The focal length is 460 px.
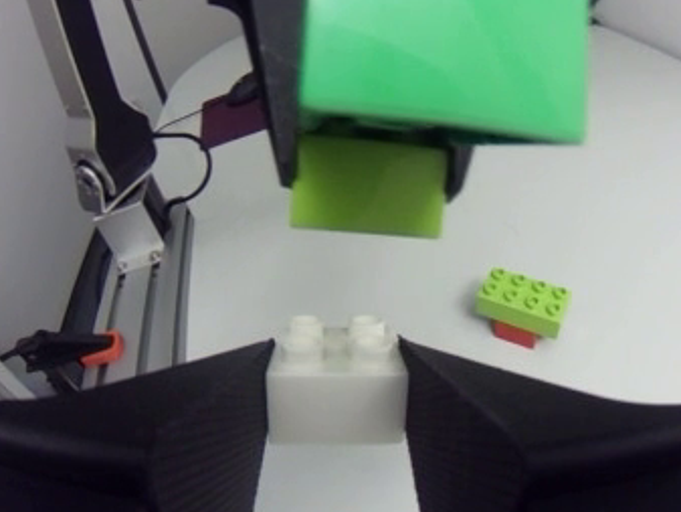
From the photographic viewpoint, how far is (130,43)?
8.087ft

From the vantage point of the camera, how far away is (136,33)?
244.0 cm

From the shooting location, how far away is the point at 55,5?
27.8 cm

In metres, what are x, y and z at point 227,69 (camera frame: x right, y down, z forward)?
(-0.280, -0.455, 1.045)

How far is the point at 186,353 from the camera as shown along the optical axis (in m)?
0.383

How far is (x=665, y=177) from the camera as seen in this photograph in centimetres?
40.7

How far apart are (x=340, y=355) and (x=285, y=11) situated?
79mm

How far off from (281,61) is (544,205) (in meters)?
0.402

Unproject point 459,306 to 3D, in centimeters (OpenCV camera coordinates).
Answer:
(9.5, 4.1, 35.7)

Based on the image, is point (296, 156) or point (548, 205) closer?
point (296, 156)

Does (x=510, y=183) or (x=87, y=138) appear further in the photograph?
(x=510, y=183)

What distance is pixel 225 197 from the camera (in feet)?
1.863

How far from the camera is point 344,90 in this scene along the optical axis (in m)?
0.042

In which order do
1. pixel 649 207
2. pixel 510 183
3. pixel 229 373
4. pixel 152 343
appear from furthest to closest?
pixel 510 183
pixel 649 207
pixel 152 343
pixel 229 373

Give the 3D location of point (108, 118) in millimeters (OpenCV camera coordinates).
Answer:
(-208, -120, 360)

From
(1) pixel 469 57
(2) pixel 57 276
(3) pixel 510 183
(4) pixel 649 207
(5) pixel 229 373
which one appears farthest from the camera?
(2) pixel 57 276

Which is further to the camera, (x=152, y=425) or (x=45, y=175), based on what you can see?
(x=45, y=175)

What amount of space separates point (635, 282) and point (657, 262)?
0.121ft

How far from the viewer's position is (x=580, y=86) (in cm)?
4.3

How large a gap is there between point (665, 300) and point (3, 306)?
70.54 inches

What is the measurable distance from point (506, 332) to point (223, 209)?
0.367m

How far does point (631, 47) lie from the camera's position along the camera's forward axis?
0.694 meters

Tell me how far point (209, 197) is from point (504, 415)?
1.853ft
